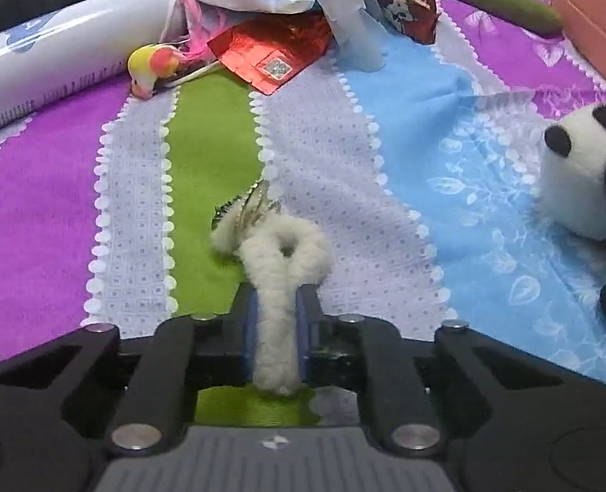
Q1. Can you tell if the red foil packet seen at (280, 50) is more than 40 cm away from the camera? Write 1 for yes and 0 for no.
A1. 0

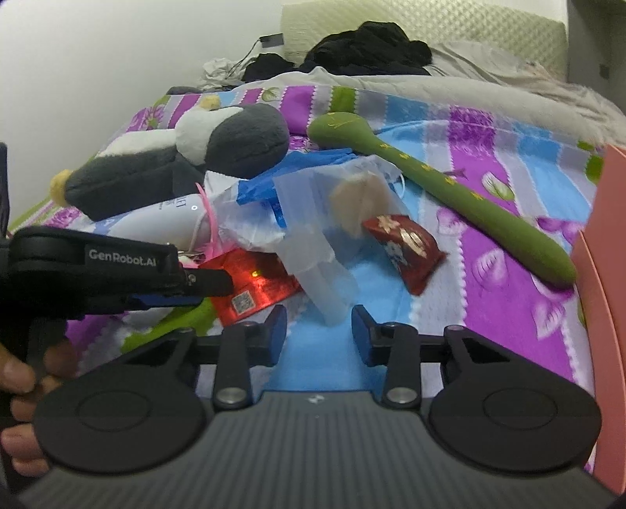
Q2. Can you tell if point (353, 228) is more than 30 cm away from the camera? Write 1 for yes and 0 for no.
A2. 0

